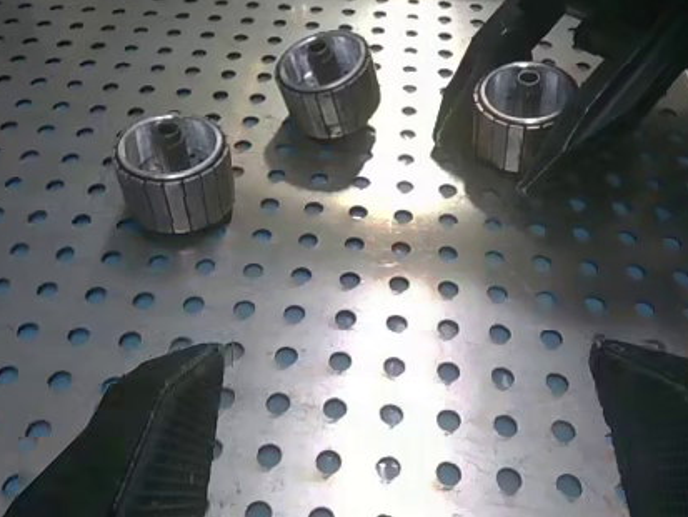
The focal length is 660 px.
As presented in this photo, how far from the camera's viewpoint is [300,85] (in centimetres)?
23.2

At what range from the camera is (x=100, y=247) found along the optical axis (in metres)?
0.206

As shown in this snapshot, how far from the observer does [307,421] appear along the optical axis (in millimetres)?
166

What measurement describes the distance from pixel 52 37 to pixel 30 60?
1.9cm

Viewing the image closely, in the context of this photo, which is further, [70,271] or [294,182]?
[294,182]

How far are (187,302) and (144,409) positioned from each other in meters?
0.120

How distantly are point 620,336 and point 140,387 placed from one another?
15.0 cm

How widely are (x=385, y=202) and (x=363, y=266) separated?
0.030m

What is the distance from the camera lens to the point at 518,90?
23.3 cm

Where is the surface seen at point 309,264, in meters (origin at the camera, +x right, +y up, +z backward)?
(-0.011, -0.002, -0.204)

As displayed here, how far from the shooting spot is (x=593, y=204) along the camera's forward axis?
22.6cm

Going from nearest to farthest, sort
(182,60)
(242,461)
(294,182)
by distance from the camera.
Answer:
(242,461)
(294,182)
(182,60)

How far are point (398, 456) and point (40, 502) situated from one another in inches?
4.30

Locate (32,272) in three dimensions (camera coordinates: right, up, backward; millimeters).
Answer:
(-96, -5, -198)

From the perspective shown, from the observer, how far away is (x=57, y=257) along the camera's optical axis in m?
0.205

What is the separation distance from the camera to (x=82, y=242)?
20.7cm

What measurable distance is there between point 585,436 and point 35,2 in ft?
0.994

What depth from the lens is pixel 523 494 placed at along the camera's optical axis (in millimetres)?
153

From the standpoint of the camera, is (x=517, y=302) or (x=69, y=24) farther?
(x=69, y=24)

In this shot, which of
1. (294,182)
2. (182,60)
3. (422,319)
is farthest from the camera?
(182,60)

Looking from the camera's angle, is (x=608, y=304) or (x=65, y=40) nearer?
(x=608, y=304)

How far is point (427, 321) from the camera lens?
0.621 ft

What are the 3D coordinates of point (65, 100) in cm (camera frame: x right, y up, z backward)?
(-11.0, 6.2, -25.9)
